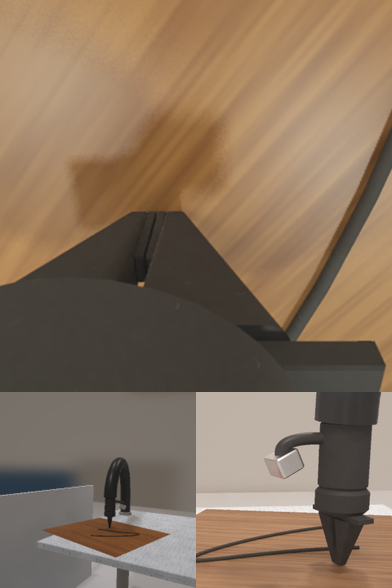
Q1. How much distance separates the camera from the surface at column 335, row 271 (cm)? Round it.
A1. About 13 centimeters

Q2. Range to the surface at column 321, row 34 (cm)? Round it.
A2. About 10 centimeters

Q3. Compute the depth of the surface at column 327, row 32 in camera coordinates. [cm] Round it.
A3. About 10 centimeters

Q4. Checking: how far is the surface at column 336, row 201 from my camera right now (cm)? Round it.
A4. About 12 centimeters

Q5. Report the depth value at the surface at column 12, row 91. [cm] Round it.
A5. About 11 centimeters

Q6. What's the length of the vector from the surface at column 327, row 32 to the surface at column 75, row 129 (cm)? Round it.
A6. About 7 centimeters

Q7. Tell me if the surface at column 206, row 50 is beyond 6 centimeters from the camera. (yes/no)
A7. Yes

